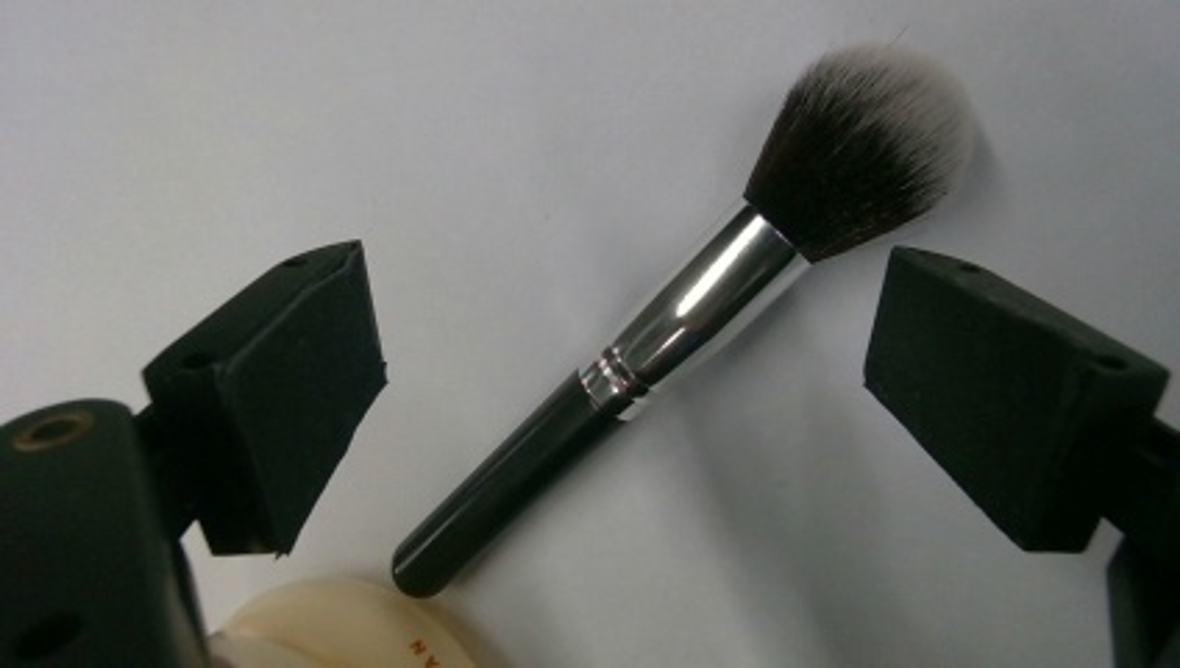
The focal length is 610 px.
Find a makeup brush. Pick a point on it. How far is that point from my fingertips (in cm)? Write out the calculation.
Where the fingertips would meet: pixel (616, 308), depth ≈ 10.8 cm
Makeup brush: pixel (866, 148), depth ≈ 10.3 cm
Forward = object depth - fingertip depth = 10.3 - 10.8 = -0.5 cm
Right of the fingertips ≈ 4.3 cm
Down from the fingertips ≈ -2.7 cm
Total distance = √(forward² + right² + down²) = √((-0.5)² + 4.3² + (-2.7)²) = 5.1 cm
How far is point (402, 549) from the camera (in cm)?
16.0
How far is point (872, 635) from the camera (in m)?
0.129
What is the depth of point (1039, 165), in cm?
11.5
